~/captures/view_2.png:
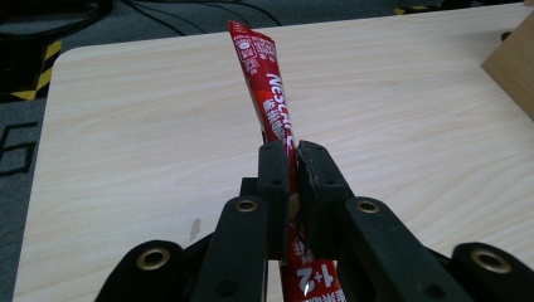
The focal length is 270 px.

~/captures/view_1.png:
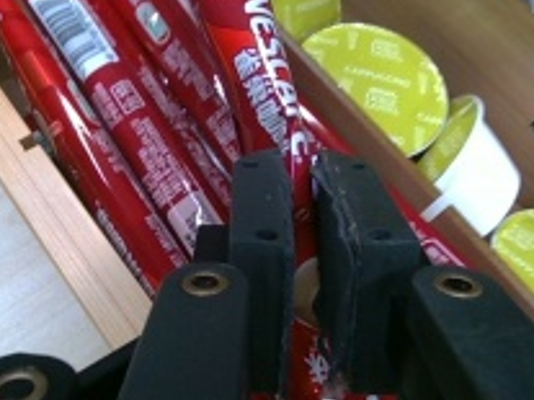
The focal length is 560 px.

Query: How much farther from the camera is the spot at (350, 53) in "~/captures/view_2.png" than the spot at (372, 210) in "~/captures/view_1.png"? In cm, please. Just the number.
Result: 22.8
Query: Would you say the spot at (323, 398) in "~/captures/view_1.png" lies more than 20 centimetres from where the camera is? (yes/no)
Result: no
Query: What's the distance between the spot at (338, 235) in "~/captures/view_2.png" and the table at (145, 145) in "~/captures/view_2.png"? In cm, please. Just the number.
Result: 19.3
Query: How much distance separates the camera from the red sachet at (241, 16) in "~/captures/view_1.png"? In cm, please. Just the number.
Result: 11.2
